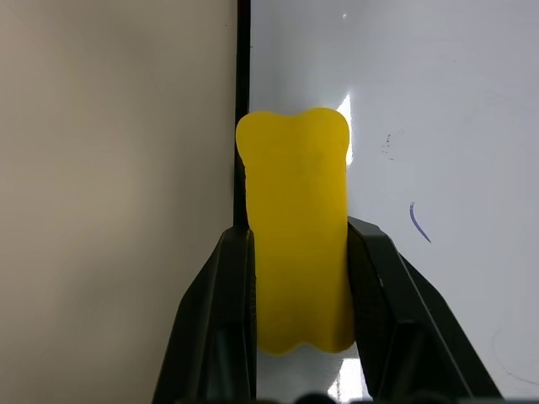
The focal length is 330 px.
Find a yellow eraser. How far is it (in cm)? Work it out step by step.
Pixel: (292, 155)
Opposite edges: (291, 116), (301, 342)
Size in pixels = sqrt((301 - 291)^2 + (342 - 116)^2) = 226 px
Physical size: about 6.0 cm
Depth = focal length * physical size / size in pixels = 330 * 6.0 / 226 = 8.8 cm
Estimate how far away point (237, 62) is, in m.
0.115
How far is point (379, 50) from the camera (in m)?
0.118
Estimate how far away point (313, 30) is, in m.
0.117
